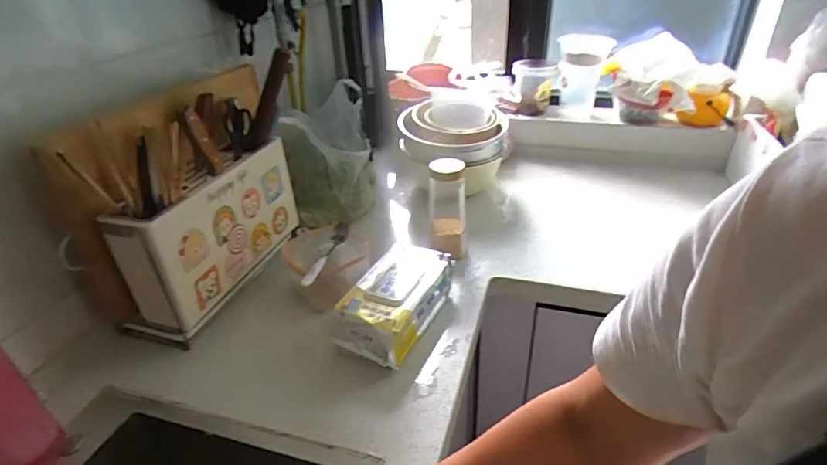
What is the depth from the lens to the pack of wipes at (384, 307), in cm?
78.7
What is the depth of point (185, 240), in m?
0.786
